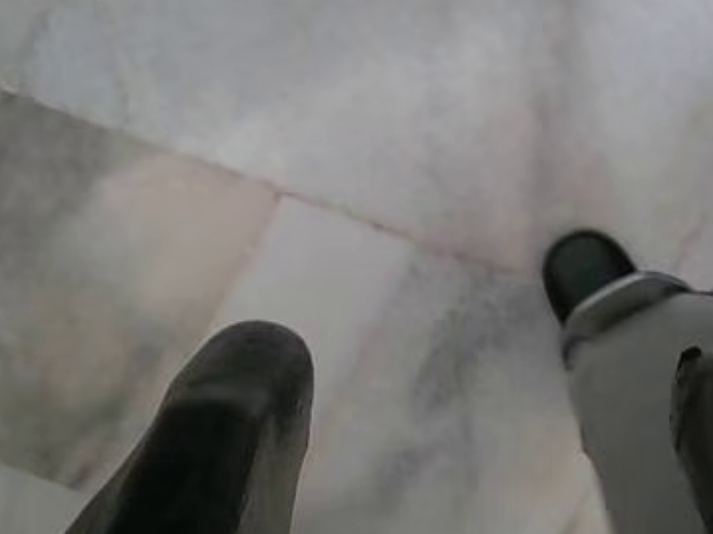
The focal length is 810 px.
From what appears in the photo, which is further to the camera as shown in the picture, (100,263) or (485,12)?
(100,263)

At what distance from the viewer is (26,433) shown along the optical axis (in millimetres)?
712

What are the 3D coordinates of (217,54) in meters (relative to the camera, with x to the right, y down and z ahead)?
(-0.104, -0.160, 0.623)

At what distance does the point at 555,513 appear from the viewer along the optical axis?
0.626 meters

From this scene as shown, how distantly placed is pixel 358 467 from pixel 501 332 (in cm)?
16.3

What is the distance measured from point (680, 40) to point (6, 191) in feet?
1.763

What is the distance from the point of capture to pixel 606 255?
0.556m

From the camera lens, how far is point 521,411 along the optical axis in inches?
24.40

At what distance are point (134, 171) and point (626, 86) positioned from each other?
1.258 feet

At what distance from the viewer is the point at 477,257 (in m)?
0.609

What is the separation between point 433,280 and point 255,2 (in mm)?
249

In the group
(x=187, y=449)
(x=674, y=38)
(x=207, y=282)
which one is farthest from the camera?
(x=207, y=282)

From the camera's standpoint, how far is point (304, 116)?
2.026 ft

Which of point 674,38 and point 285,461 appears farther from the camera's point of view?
point 674,38

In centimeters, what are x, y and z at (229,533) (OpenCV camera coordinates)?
(-1.0, 2.1, 6.2)

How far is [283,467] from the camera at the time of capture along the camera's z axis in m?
0.083

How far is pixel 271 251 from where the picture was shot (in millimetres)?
639

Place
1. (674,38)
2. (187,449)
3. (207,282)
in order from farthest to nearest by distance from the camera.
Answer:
(207,282), (674,38), (187,449)

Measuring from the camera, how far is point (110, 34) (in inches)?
25.10

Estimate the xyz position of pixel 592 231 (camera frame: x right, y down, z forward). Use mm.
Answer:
(176, -26, 585)

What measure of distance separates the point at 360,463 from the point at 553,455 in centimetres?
15.6

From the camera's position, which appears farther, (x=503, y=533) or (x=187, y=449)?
(x=503, y=533)

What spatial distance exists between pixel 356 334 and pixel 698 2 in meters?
0.352
